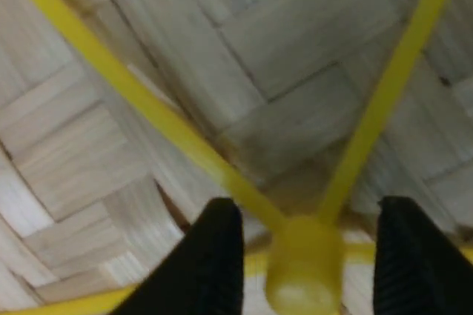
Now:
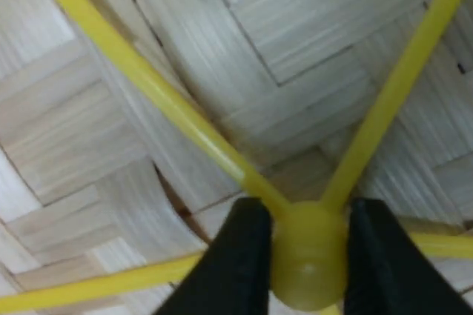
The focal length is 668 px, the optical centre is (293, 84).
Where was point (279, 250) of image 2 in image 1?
moved
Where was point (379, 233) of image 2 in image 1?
on the gripper
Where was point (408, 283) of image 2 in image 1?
on the gripper
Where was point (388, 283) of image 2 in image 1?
on the gripper
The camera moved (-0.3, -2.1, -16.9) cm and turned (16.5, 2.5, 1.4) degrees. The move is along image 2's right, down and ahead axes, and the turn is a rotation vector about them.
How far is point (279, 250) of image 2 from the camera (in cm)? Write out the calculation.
In image 1: it moved, so can't triangulate
Estimated depth ≈ 11.8 cm
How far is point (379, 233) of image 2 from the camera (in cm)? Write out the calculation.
In image 1: it moves with the camera, so can't triangulate
Estimated depth ≈ 10.1 cm
